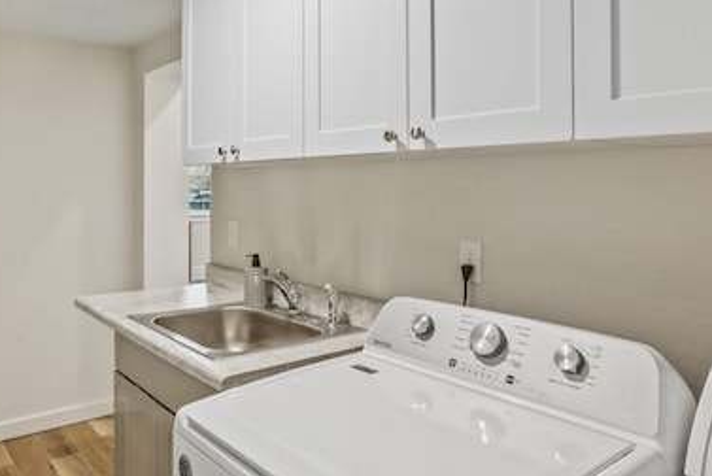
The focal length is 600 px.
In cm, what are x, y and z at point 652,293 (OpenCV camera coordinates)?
(62, 11, 139)

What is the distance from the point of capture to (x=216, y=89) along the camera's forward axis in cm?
211

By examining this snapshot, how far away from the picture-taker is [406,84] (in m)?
1.45

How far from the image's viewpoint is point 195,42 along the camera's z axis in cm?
220

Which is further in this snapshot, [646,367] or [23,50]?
[23,50]

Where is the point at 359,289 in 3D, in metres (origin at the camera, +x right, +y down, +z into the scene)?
(0.00, 0.17, 2.05)

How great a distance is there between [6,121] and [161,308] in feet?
5.77

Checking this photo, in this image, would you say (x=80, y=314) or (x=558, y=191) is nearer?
(x=558, y=191)

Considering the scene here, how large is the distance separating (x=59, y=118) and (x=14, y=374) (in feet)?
4.82

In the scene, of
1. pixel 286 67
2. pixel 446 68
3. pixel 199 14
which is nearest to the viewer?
pixel 446 68

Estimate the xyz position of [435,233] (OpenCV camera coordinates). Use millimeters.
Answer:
(223, -19, 1809)

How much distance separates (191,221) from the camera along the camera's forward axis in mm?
4232

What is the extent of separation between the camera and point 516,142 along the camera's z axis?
1263 mm

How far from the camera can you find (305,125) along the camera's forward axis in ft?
5.73

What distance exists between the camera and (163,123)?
3.51m

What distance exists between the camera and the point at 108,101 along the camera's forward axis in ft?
11.2

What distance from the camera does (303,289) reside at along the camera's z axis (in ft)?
7.23

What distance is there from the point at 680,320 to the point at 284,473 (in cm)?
88

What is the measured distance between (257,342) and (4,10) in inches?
79.6

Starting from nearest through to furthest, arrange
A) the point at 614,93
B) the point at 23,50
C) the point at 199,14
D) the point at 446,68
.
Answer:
the point at 614,93
the point at 446,68
the point at 199,14
the point at 23,50

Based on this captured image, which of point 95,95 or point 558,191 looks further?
point 95,95

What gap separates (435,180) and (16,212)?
8.20 feet

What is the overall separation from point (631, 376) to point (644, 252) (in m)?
0.35
